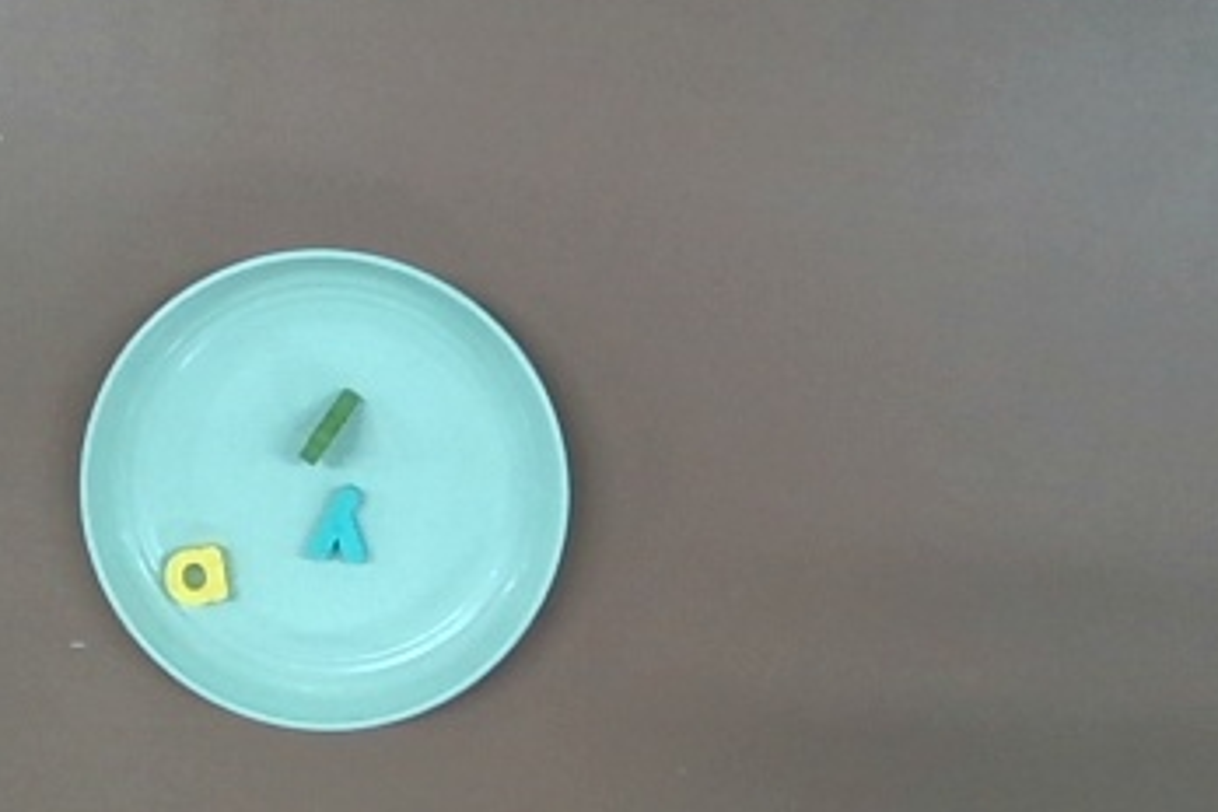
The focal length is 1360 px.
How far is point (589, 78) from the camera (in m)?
0.546
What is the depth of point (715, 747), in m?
0.583
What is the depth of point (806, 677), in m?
0.578
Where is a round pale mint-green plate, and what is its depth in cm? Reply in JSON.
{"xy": [211, 404], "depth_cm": 56.4}
